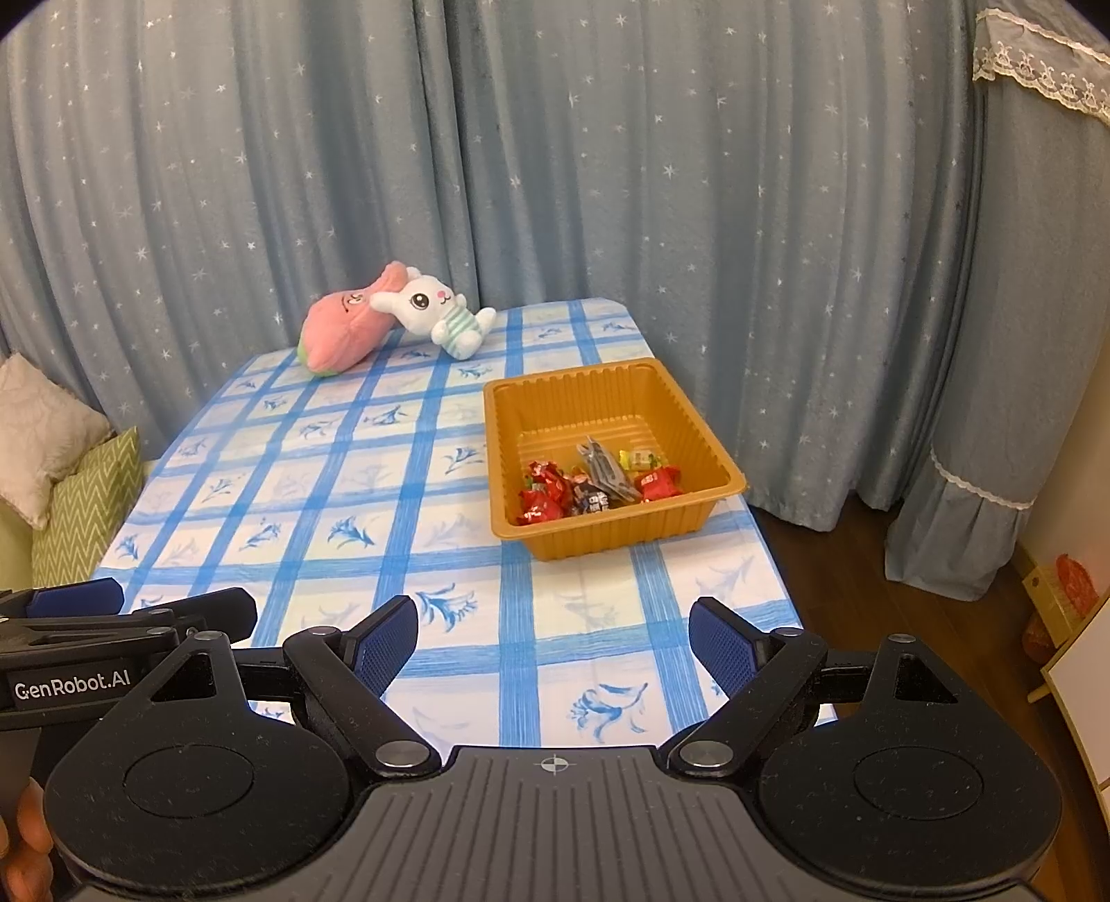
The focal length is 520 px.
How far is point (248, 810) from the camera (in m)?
0.041
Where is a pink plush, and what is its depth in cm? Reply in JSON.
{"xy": [340, 330], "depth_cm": 76.1}
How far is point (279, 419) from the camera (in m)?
0.728
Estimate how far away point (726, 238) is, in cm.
97.0
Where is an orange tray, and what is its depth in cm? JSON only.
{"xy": [630, 405], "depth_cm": 62.4}
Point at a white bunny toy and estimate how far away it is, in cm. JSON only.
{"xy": [425, 305], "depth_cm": 74.7}
